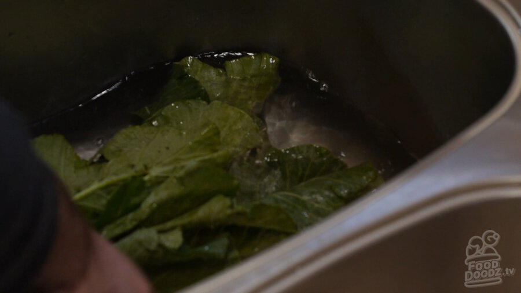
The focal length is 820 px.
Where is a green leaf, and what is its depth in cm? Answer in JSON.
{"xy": [154, 154], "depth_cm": 78.7}
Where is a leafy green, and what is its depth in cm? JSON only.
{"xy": [175, 199], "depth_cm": 71.4}
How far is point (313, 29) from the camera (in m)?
0.947
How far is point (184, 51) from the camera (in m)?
0.983
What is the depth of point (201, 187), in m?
0.719
